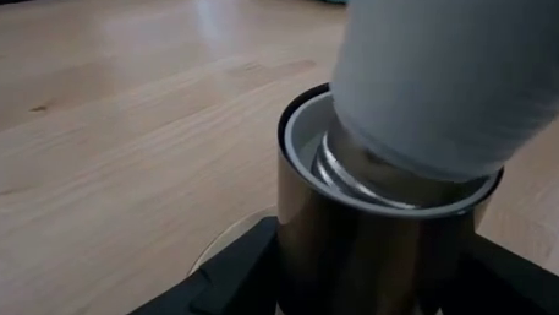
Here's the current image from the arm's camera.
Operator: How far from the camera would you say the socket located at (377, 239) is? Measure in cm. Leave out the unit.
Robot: 6.5
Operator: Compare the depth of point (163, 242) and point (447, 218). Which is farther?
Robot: point (163, 242)
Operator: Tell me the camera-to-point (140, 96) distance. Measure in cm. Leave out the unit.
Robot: 21.8
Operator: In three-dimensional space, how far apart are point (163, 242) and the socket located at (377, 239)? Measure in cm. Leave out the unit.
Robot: 9.4
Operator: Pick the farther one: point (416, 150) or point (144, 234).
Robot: point (144, 234)
